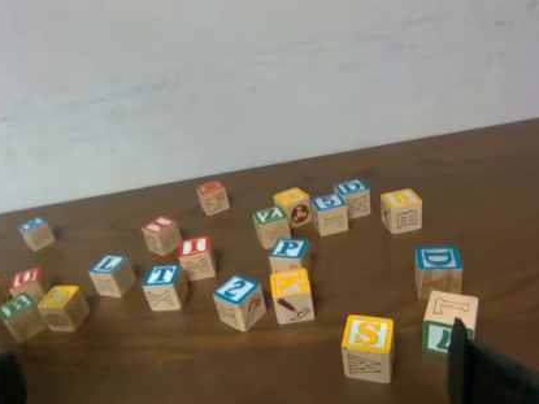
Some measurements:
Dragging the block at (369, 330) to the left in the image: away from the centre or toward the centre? toward the centre
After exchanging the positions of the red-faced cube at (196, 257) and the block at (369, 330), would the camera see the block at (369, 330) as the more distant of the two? yes
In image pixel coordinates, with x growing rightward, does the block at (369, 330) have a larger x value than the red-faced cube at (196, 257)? yes
